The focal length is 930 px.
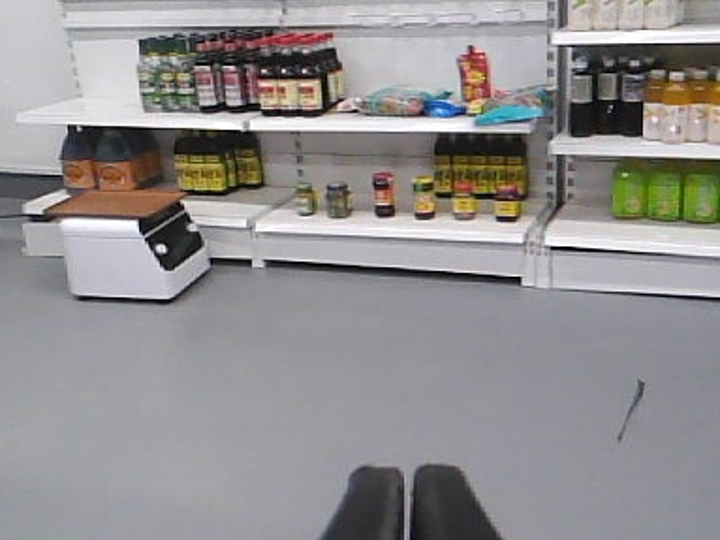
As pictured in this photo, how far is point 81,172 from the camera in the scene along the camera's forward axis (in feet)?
10.985

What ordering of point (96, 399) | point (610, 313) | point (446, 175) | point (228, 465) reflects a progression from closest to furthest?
point (228, 465), point (96, 399), point (610, 313), point (446, 175)

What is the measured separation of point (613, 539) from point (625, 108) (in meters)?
1.390

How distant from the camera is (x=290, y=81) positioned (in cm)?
272.7

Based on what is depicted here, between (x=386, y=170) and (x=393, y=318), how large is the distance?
0.638 m

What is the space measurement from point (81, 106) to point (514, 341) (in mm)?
1769

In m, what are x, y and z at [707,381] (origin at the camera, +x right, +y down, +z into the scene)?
(0.796, 0.255, 2.093)

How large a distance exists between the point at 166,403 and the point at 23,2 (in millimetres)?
1977

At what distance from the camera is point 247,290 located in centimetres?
269.2

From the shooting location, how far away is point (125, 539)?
63.48 inches

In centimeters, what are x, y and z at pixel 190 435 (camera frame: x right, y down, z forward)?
(-35.2, 34.5, 194.0)

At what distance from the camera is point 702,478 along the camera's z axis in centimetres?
173.2

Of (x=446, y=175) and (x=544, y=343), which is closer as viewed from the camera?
(x=544, y=343)

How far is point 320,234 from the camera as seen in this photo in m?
2.763

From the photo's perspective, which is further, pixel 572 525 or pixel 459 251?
pixel 459 251

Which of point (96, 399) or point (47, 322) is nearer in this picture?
point (96, 399)

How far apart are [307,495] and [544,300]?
1.003m

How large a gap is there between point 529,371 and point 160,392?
83.9cm

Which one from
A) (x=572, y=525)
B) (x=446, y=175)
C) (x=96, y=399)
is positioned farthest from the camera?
(x=446, y=175)

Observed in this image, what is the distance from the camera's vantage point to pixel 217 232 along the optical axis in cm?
289.6

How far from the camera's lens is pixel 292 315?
2.485m

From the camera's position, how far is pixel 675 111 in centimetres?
245.7

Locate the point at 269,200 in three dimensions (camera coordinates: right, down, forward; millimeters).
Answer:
(-295, -224, 3046)
